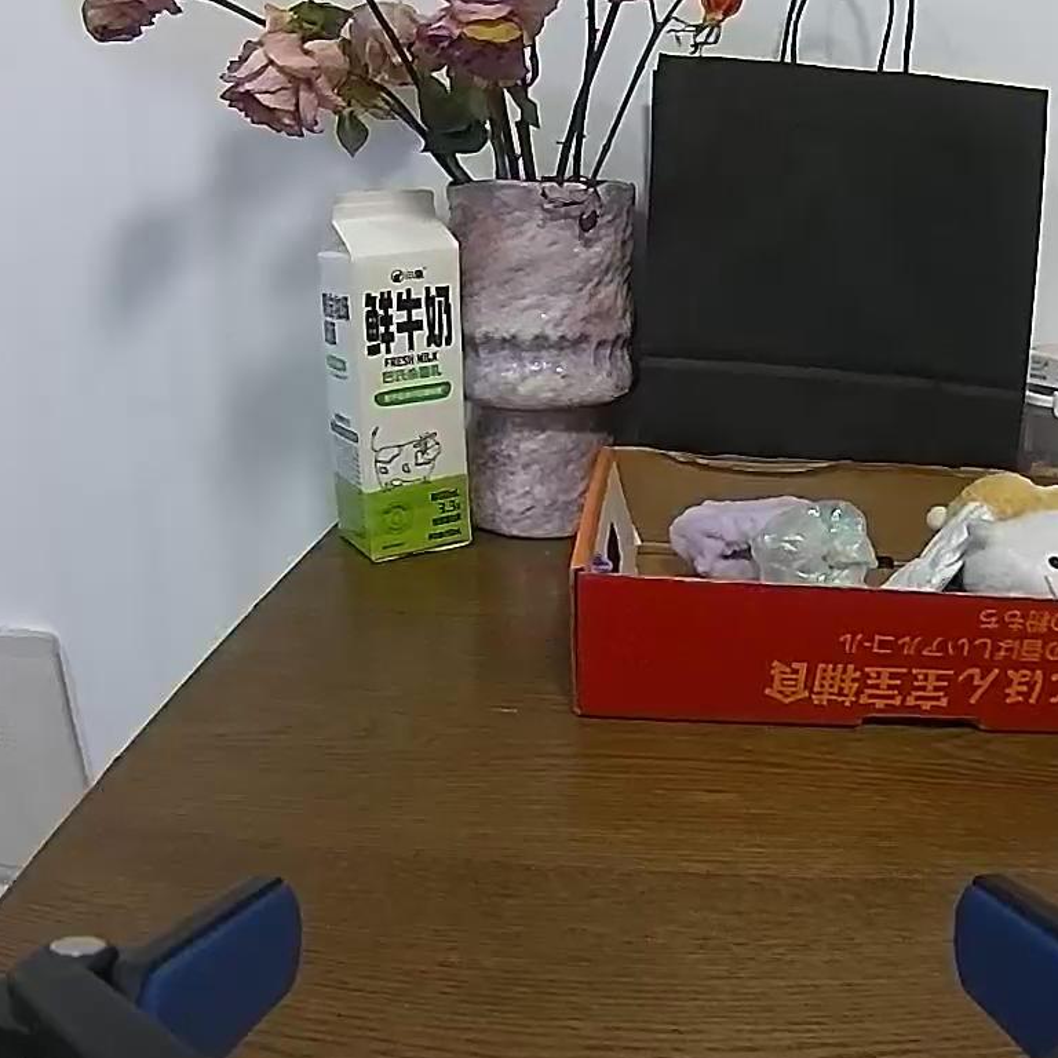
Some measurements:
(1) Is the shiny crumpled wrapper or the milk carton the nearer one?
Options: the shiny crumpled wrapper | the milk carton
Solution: the shiny crumpled wrapper
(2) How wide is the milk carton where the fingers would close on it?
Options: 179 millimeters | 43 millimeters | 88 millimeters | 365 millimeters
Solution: 88 millimeters
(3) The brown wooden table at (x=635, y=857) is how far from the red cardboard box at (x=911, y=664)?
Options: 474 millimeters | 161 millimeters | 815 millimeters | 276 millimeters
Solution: 161 millimeters
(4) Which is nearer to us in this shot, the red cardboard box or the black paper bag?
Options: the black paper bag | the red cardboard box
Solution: the red cardboard box
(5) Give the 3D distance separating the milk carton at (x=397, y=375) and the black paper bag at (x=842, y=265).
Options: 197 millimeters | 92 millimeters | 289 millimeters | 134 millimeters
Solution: 289 millimeters
